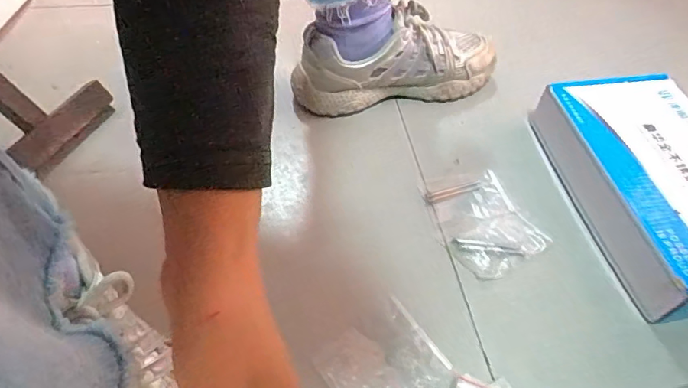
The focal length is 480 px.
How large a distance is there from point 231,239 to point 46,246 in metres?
0.102

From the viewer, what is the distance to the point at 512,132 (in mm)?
541

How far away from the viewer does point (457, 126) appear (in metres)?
0.545

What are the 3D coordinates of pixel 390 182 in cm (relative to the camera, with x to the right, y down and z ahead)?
(4.7, -1.2, 48.7)

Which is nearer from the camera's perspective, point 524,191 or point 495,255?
point 495,255

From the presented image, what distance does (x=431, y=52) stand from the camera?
0.515 m

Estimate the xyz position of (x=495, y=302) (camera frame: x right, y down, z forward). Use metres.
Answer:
(0.129, 0.092, 0.410)

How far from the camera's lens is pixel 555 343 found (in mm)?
391

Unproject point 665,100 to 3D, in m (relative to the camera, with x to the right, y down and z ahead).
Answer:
(0.335, -0.097, 0.485)

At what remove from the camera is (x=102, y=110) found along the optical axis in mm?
524

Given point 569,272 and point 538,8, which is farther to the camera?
point 538,8

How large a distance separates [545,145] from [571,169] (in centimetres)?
5.2

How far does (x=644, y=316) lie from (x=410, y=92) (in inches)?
12.57

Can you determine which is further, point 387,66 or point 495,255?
point 387,66

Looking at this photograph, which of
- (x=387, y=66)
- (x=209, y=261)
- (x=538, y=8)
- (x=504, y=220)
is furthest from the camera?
(x=538, y=8)

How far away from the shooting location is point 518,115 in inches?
21.91

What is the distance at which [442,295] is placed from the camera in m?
0.410

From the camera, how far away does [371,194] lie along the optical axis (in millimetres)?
476

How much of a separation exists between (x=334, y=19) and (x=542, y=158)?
0.267m

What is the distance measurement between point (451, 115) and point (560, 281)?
0.222 metres

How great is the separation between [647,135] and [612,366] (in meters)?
0.223

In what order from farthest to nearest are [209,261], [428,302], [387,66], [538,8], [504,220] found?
1. [538,8]
2. [387,66]
3. [504,220]
4. [428,302]
5. [209,261]

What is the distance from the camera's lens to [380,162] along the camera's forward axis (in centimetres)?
50.1
